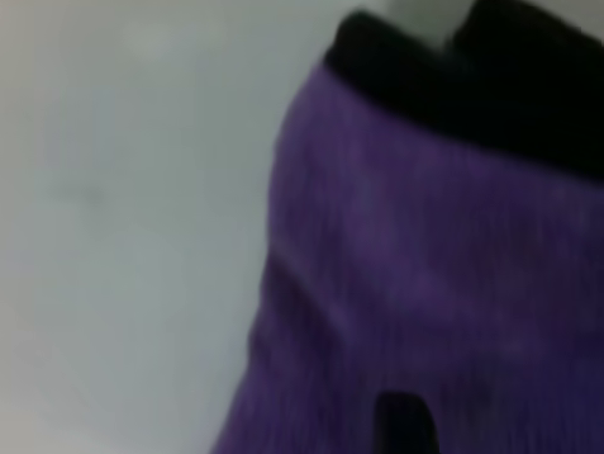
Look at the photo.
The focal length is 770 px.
Quick one: depth of the spot at pixel [398, 114]?
Answer: approximately 133 mm
Please report the distance between the lens and the spot at pixel [215, 150].
Answer: approximately 148 mm
Depth to the spot at pixel [303, 132], please.
Answer: approximately 140 mm
